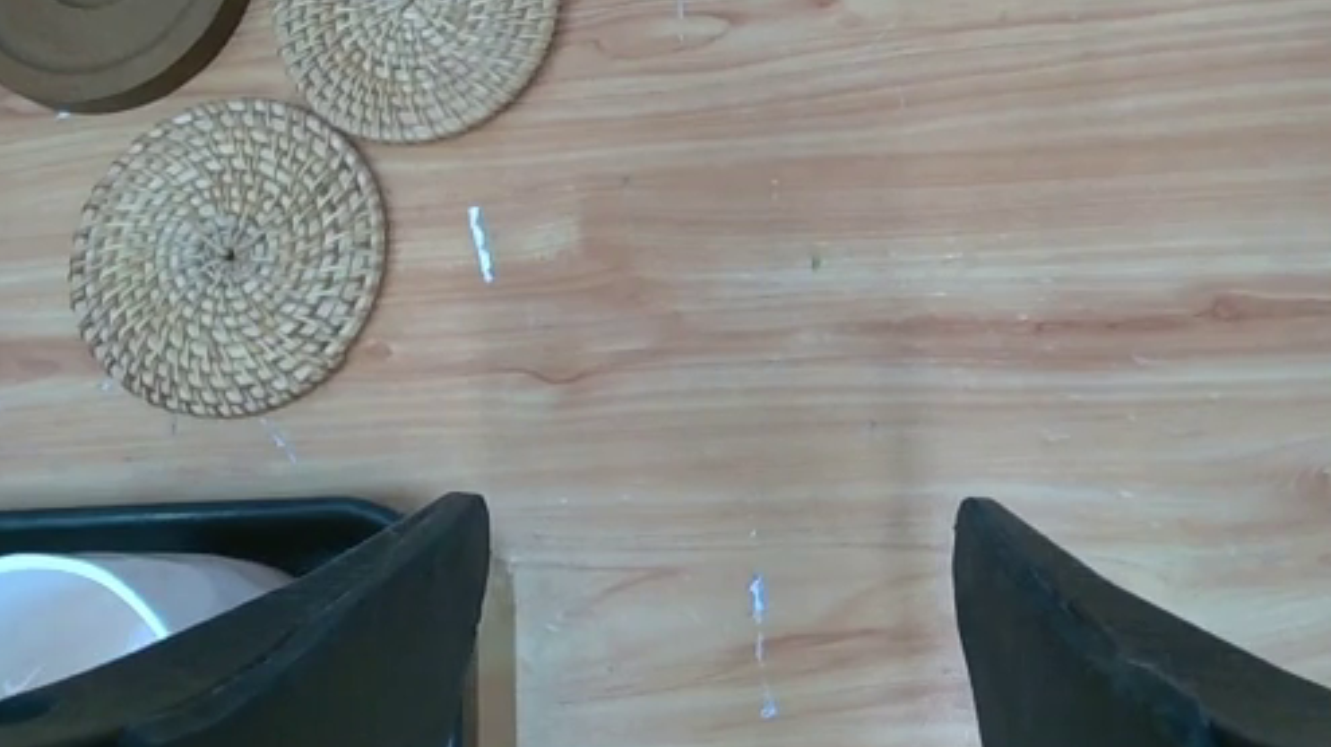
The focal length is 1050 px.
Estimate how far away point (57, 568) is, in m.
0.24
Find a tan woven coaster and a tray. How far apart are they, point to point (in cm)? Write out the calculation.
Tan woven coaster: at (227, 259), depth ≈ 34.0 cm
Tray: at (294, 536), depth ≈ 31.3 cm
Gap in the image plane ≈ 9.3 cm
Depth gap = 34.0 - 31.3 = 2.7 cm
Total distance = √(gap in the image plane² + depth gap²) = √(9.3² + 2.7²) = 9.7 cm
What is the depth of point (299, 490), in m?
0.33
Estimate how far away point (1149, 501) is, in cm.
30.6
